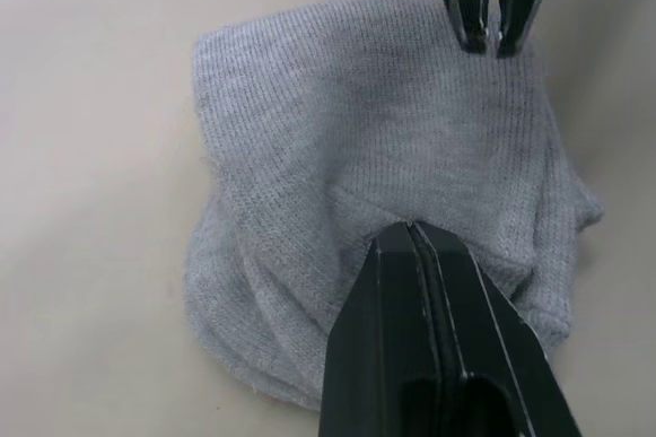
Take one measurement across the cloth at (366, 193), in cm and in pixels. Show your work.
Real size ≈ 8.5 cm
Edge pixels: (192, 237), (561, 145)
Size in pixels = √((561 − 192)² + (237 − 145)²) = 380 px
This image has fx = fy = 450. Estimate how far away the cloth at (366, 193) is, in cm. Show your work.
Distance = focal length × real size / size in pixels = 450 × 8.5 / 380 = 10.1 cm
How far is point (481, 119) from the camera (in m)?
0.103
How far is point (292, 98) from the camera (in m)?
0.099
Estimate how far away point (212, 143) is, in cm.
9.4
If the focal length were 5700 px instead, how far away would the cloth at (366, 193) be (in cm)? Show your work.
Distance = focal length × real size / size in pixels = 5700 × 8.5 / 380 = 127.5 cm
